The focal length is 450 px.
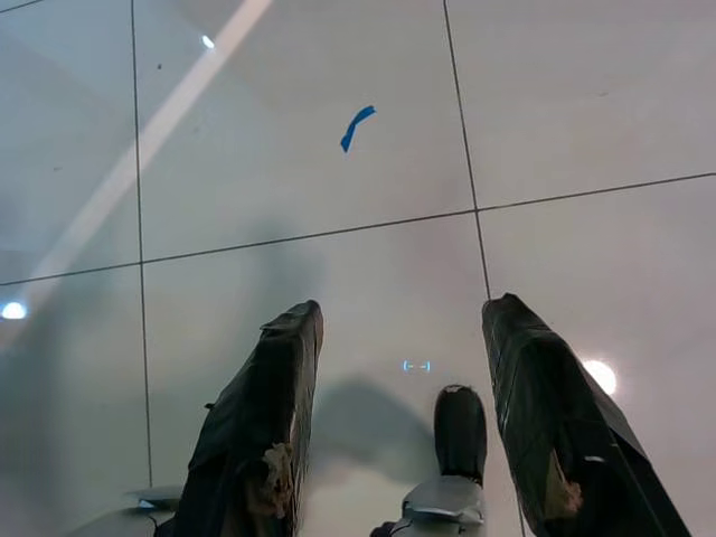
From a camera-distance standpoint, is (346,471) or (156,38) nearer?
(346,471)

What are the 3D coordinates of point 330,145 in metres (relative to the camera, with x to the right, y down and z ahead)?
(-0.050, -0.199, 0.760)

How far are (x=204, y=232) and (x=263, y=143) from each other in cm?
19.1

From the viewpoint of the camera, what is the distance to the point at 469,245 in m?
0.681

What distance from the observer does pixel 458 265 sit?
26.81 inches

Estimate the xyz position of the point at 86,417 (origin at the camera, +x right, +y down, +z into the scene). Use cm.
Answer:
(-50.9, 28.9, 82.4)

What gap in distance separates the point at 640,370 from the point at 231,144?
0.750 m

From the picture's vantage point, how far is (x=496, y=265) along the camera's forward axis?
0.670 metres

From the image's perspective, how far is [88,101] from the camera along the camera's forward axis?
0.884 m

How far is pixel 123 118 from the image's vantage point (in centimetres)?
86.4

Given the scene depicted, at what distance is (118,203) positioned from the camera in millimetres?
845

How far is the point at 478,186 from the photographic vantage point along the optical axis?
0.689 meters

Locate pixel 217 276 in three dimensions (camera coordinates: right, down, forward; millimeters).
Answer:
(-249, 24, 782)

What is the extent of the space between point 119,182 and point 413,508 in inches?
31.08

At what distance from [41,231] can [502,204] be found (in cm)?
86.9

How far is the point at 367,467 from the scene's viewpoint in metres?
0.674

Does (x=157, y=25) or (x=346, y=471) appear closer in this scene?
(x=346, y=471)

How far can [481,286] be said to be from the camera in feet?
2.199

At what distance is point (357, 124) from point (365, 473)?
55.8cm

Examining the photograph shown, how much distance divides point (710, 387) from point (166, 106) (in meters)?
0.991
